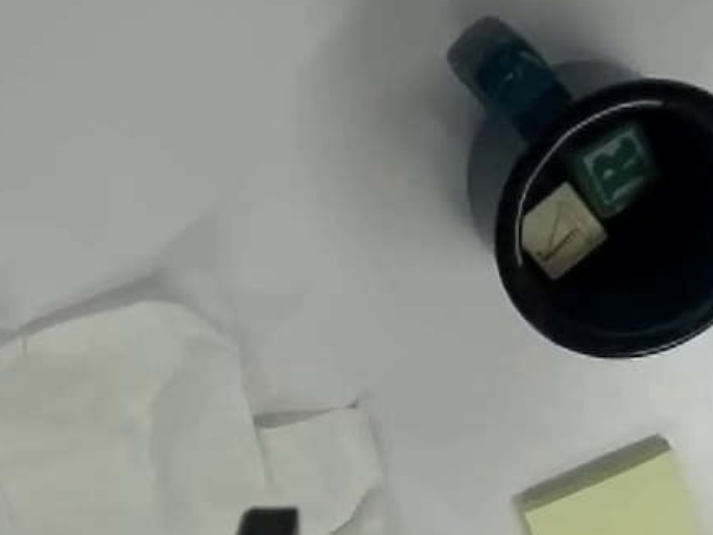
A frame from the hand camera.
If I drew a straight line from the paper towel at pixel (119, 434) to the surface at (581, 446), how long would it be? About 0.216 meters, straight-line.
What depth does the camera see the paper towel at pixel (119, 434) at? It's roughly 0.540 meters from the lens.
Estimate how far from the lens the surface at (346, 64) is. Around 0.501 meters.
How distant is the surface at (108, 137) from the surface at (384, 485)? I get 0.200 meters.
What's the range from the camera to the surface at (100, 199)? Its depth is about 0.509 meters.
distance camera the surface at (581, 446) 0.563 meters or so.
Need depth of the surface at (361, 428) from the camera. The surface at (361, 428) sits about 0.543 meters away.
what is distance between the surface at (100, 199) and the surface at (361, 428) About 0.152 meters, straight-line.
